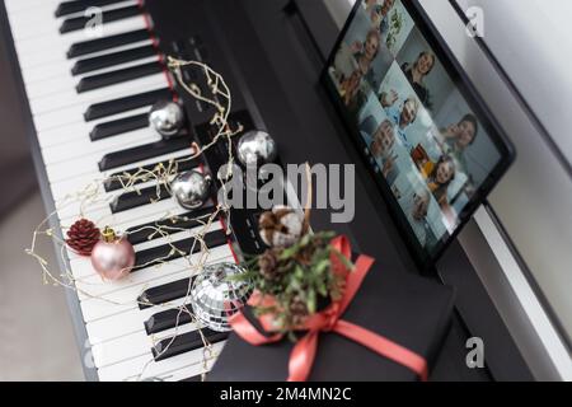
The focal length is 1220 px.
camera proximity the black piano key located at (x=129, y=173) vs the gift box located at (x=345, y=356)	gift box
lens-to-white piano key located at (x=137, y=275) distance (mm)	1135
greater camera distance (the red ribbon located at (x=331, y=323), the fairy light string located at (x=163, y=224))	fairy light string
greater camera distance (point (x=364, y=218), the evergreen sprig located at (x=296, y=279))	point (x=364, y=218)
